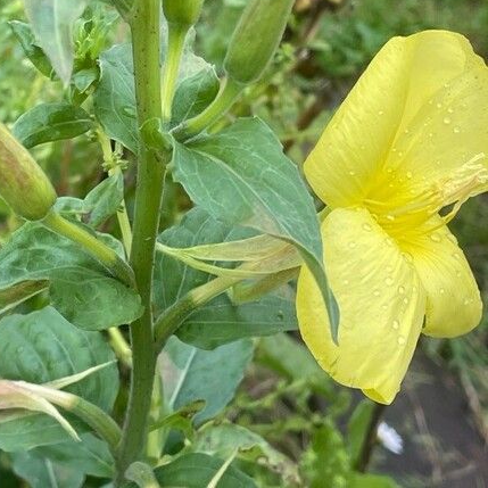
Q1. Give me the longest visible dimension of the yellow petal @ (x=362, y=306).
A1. 4.0 centimeters.

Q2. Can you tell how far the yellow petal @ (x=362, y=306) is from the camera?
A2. 29.5 centimeters.

